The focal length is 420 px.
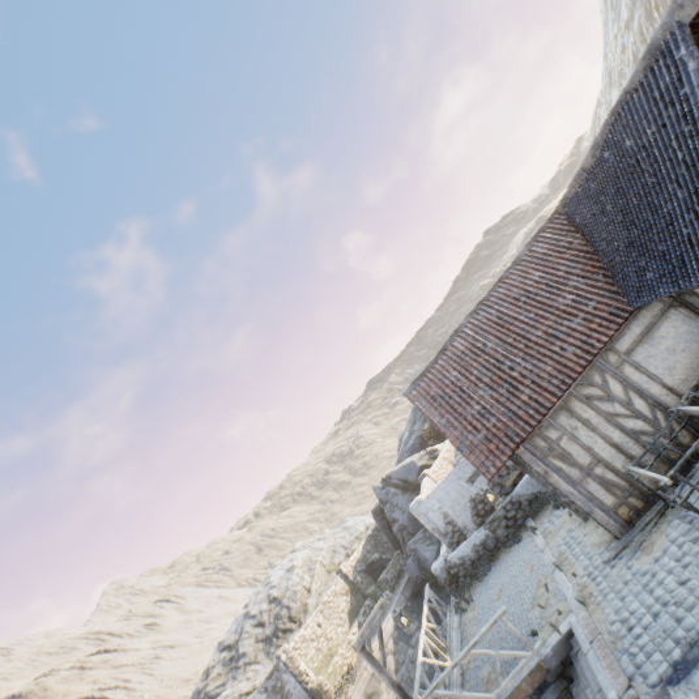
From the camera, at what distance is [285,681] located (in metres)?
21.6

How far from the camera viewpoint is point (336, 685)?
2130 cm

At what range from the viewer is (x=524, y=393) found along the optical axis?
10.9m

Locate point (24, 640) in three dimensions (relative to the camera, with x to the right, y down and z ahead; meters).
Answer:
(-57.00, 50.67, 76.38)

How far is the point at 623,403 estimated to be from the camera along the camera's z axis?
9.97m

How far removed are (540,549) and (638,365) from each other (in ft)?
21.3

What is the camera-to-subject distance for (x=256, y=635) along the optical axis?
3019 cm

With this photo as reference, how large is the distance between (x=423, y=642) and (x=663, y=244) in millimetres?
12175

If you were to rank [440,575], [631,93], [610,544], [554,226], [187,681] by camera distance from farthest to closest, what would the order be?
[187,681], [440,575], [554,226], [610,544], [631,93]

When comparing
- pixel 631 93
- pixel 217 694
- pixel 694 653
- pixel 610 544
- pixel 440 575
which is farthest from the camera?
pixel 217 694

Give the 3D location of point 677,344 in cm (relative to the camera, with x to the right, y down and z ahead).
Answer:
(764, -17, 982)

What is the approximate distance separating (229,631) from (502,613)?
32047 millimetres

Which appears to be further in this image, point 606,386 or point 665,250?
point 606,386

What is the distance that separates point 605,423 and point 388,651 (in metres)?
17.5

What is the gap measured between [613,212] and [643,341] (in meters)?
3.14

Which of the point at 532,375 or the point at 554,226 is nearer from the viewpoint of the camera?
the point at 532,375

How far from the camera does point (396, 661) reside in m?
21.1

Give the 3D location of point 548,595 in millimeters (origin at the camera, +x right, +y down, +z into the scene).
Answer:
(5024, 6144, 11059)

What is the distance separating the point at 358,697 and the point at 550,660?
13.2 meters

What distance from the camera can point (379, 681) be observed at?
20033 mm

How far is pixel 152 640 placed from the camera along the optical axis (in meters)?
64.6

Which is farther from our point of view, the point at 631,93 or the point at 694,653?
the point at 631,93

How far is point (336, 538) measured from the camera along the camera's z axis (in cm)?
3714
